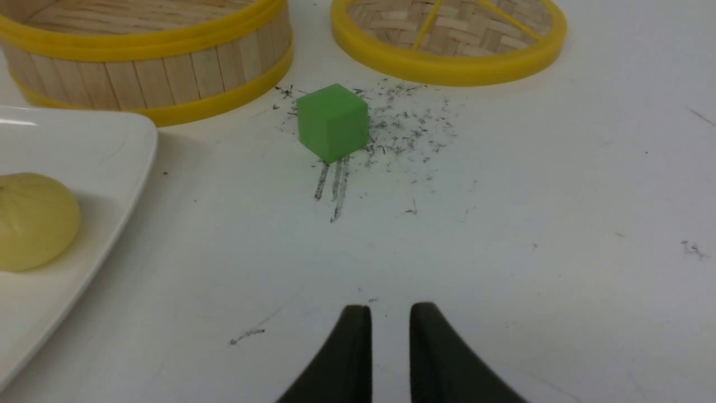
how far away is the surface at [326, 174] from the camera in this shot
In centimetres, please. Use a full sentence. The surface at [326, 174] sits 32.8 centimetres from the camera.
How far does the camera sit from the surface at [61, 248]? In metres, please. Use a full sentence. Seen from the camera, the surface at [61, 248] lies at a depth of 0.252 metres.
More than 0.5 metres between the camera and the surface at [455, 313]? no
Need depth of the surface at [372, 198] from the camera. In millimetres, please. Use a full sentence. The surface at [372, 198] is at a depth of 312 millimetres.
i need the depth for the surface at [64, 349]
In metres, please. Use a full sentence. The camera is separated from the surface at [64, 349] by 0.230 metres.
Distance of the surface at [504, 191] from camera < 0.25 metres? no
